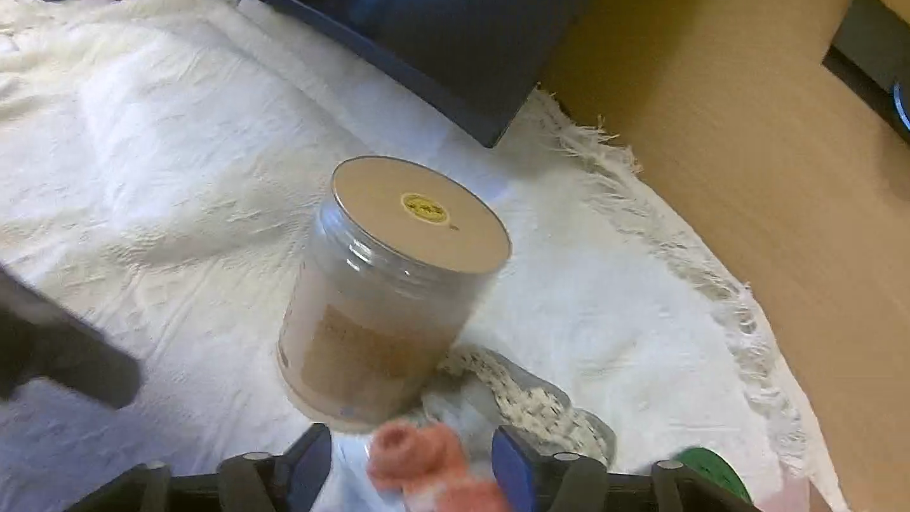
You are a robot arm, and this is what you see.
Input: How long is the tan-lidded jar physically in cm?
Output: I'd put the tan-lidded jar at 11.8cm.
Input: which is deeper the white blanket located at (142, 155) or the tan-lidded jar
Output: The white blanket is more distant.
